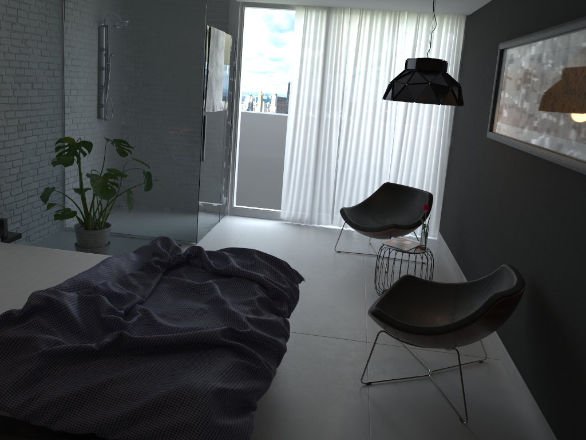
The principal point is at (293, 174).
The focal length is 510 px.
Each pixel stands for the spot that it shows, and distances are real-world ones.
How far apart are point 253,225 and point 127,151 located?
5.46 ft

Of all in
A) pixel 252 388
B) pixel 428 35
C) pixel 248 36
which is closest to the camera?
pixel 252 388

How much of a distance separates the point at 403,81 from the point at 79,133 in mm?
3185

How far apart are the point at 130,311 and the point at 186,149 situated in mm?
2619

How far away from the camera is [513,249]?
3234mm

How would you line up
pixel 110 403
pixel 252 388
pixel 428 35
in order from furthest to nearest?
pixel 428 35 → pixel 252 388 → pixel 110 403

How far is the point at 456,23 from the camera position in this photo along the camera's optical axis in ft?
17.8

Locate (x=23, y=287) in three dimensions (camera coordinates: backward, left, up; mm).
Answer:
(-2744, 1465, -613)

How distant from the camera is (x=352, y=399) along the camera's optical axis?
2714 millimetres

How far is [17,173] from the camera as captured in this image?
171 inches

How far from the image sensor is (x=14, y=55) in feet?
13.7

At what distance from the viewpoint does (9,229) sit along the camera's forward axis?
432 centimetres

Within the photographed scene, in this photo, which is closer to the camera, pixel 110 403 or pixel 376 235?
pixel 110 403

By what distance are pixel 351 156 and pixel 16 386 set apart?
444 cm

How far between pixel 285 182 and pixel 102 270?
3472mm

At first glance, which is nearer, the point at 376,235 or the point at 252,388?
the point at 252,388

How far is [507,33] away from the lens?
12.6ft

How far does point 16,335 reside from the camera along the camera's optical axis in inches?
78.0

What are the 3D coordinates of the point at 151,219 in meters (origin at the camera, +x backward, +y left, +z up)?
(-5.02, 1.40, -0.45)

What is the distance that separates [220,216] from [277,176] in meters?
0.84

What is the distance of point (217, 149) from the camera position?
5.45 meters

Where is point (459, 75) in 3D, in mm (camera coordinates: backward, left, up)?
(-5492, -1812, 1080)

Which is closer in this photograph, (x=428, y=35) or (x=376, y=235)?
(x=376, y=235)
